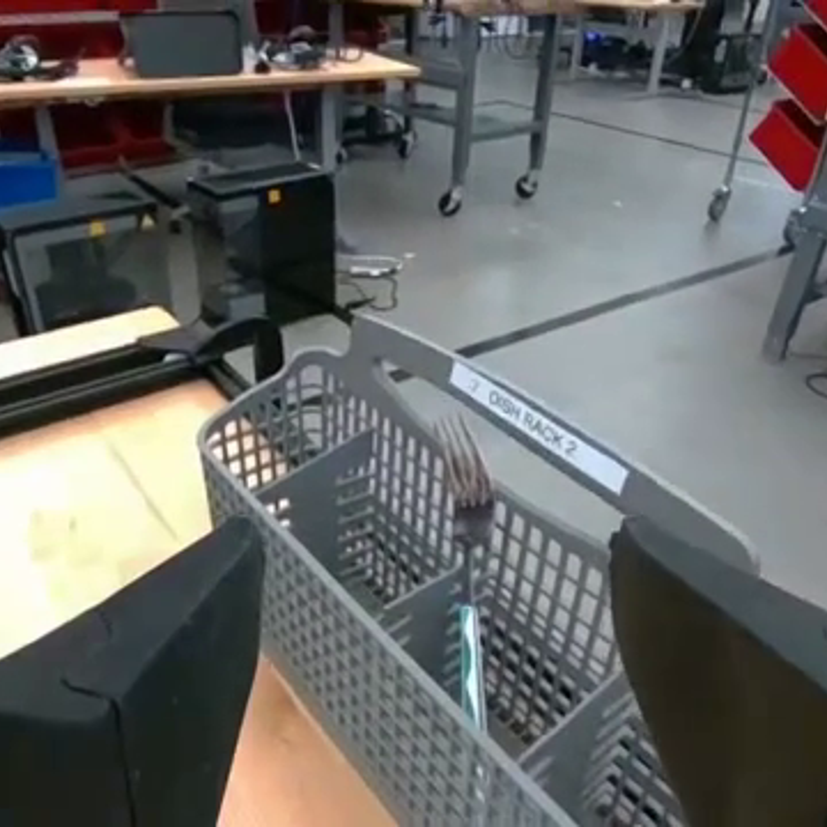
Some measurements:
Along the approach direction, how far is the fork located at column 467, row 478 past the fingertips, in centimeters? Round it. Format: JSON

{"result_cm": 23}

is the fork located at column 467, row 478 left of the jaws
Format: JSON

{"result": false}

